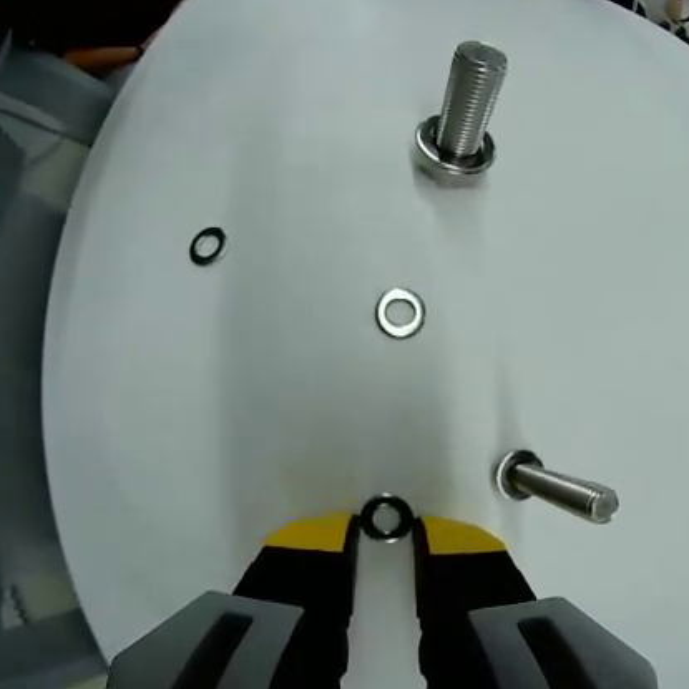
<question>Would pulling the large bolt at [455, 148] to the left bring it closer to the centre of the photo?
A: yes
B: no</question>
<answer>A: yes</answer>
<question>Rotating the picture 90 degrees counterclockwise, which would sit farther right, the small washer at [371, 507] or the large bolt at [455, 148]?
A: the large bolt
B: the small washer</question>
<answer>B: the small washer</answer>
